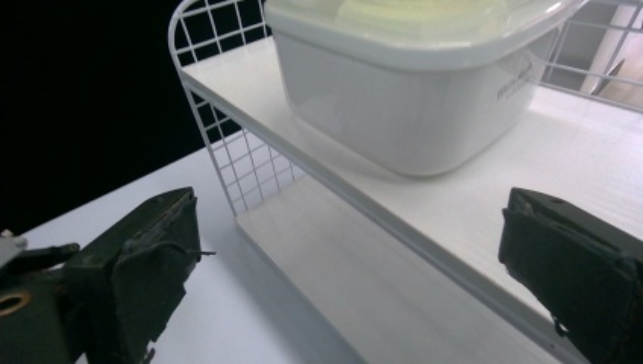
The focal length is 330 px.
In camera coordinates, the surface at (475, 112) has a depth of 12.8 centimetres.
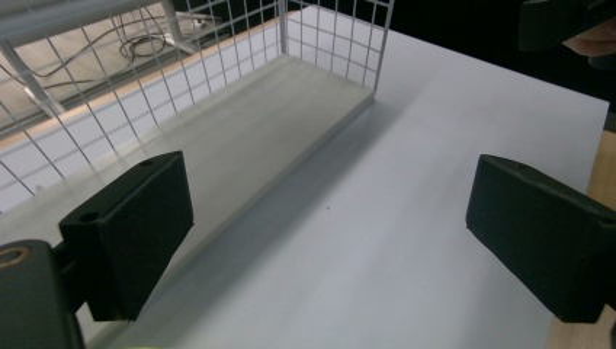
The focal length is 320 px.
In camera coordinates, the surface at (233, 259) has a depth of 25.5 centimetres.
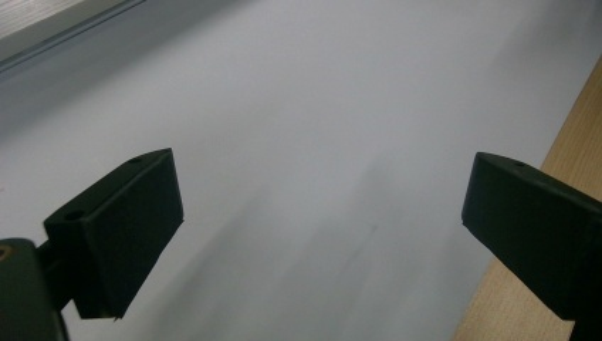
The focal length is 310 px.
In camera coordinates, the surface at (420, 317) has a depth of 11.4 centimetres.
